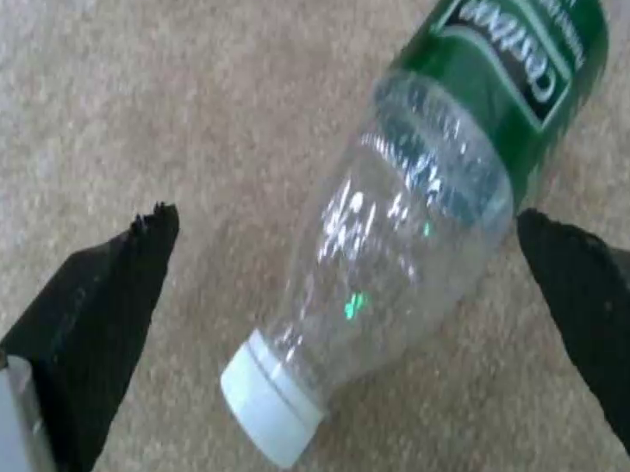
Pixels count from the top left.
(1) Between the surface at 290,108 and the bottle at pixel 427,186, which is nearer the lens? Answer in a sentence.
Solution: Comparing the bottle at pixel 427,186 and the surface at 290,108, the smaller distance from the camera belongs to the bottle at pixel 427,186.
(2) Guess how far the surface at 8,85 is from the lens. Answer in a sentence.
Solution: The depth of the surface at 8,85 is 25.6 centimeters.
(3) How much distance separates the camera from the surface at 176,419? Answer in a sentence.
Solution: The distance from the camera to the surface at 176,419 comes out to 16.7 centimeters.
